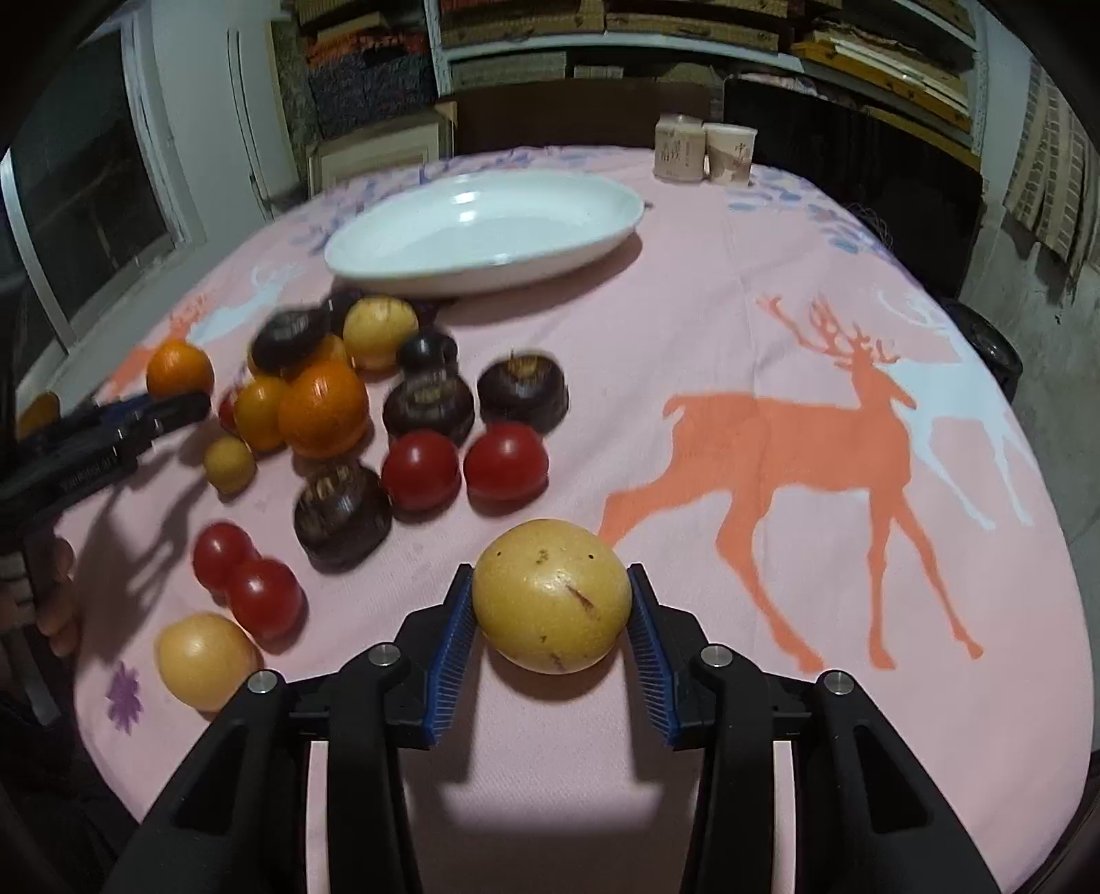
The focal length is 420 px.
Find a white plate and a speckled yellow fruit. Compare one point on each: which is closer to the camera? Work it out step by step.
White plate: pixel (467, 234), depth ≈ 32.4 cm
Speckled yellow fruit: pixel (551, 591), depth ≈ 9.7 cm
Compare the depths: 9.7 < 32.4
Answer: speckled yellow fruit
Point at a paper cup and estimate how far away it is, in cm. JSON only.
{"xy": [727, 141], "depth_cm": 37.6}
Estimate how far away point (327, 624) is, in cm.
13.3
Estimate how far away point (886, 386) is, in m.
0.19
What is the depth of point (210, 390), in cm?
17.8
